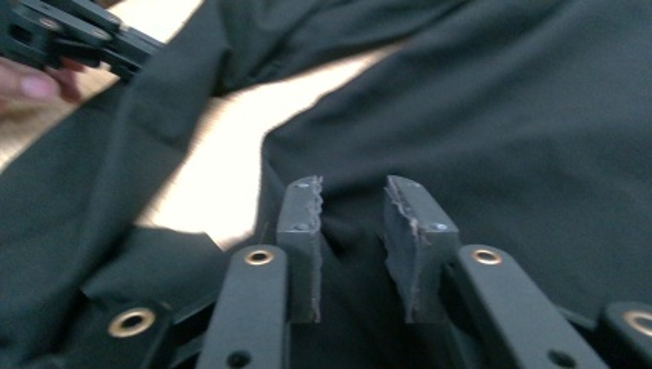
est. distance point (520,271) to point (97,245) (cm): 18.6
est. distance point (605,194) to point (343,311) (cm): 12.2
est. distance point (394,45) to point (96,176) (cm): 19.9
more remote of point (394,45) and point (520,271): point (394,45)
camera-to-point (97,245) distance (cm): 16.9
